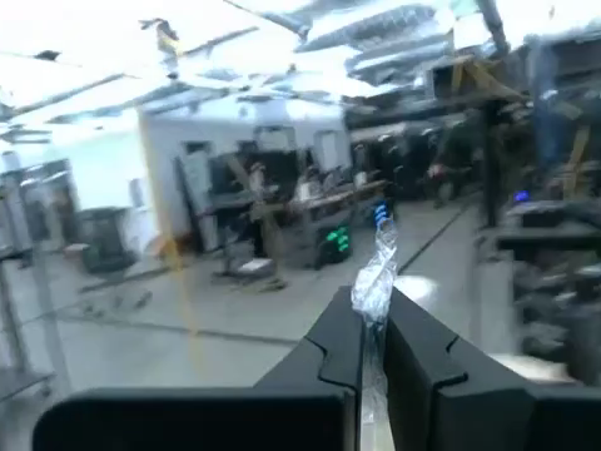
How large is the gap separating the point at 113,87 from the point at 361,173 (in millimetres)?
3023

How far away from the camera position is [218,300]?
4324mm

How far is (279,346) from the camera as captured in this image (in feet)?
9.690

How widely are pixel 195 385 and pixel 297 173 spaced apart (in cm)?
296.2

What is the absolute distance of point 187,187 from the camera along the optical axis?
5.050 metres

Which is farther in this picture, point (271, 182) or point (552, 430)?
point (271, 182)

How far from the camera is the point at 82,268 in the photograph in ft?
15.253

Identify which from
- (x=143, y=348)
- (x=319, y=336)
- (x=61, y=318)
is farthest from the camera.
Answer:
(x=61, y=318)

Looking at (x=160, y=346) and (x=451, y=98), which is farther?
(x=451, y=98)

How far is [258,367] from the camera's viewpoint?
2664 millimetres

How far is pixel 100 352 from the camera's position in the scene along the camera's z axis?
330.4 cm

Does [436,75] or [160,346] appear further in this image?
[436,75]

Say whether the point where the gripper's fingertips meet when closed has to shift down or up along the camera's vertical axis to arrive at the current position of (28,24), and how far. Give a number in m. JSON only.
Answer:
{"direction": "up", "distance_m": 1.901}

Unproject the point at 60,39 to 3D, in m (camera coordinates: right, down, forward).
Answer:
(-2.346, -1.824, 4.117)

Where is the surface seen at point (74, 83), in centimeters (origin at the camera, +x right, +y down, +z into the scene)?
(-245.1, -154.5, 455.6)

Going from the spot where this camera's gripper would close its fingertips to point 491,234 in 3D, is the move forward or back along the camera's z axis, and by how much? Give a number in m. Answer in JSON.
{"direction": "forward", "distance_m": 1.092}

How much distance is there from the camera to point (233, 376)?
2.599 m

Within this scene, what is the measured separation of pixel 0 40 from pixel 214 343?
11.556 feet

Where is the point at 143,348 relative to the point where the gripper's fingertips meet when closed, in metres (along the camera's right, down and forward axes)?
(-1.256, 0.958, 3.164)

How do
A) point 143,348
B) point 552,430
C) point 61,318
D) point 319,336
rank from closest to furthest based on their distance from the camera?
point 552,430 < point 319,336 < point 143,348 < point 61,318

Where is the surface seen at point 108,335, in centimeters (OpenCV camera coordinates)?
(-169.9, 97.4, 368.2)

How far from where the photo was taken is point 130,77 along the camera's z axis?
15.335 feet

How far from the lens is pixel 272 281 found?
15.682ft

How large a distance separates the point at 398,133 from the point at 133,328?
11.977 ft

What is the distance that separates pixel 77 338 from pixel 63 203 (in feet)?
5.347

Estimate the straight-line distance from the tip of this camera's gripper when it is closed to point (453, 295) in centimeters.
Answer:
339.6

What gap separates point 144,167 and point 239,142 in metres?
1.160
